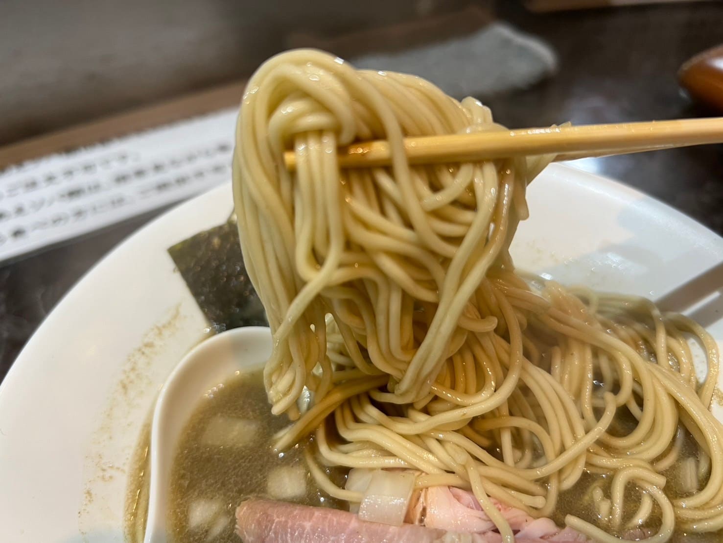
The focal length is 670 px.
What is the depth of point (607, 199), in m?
0.209
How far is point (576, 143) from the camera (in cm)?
14.3
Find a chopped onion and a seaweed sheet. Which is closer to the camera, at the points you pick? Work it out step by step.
Chopped onion: pixel (230, 431), depth ≈ 18.3 cm
Seaweed sheet: pixel (219, 278), depth ≈ 20.4 cm
Depths: 18.3 < 20.4
Closer: chopped onion
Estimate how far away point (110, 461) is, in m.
0.168
